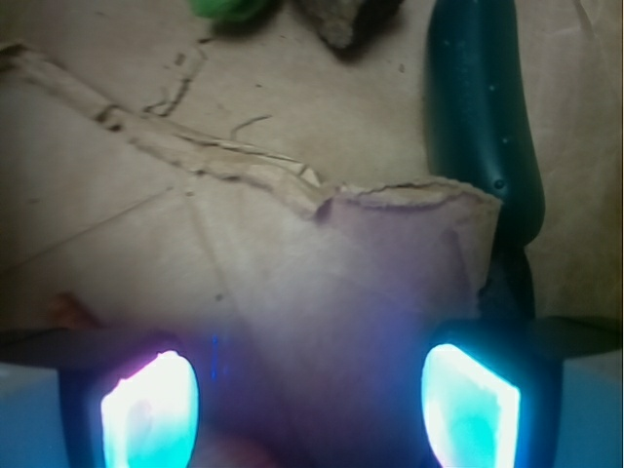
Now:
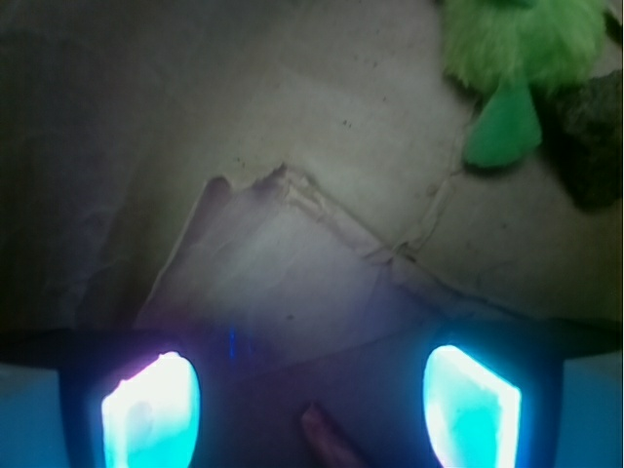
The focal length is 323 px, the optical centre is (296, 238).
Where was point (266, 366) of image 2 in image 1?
[10, 258]
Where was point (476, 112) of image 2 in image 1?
out of view
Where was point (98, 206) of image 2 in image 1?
out of view
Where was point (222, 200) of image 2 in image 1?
out of view
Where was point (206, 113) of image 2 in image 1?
out of view
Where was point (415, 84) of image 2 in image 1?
out of view
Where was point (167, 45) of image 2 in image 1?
out of view
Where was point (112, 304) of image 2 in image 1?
out of view
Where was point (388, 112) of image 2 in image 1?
out of view
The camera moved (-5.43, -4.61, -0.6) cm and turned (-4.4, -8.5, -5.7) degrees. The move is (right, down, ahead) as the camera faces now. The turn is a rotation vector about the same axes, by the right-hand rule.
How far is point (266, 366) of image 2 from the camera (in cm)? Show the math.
Match in image 1: (10, 258)
Lens distortion: too large to triangulate
Depth by eye ≈ 9.6 cm
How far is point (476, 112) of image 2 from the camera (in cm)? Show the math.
Match in image 1: out of view, so can't triangulate
Depth by eye ≈ 9.4 cm
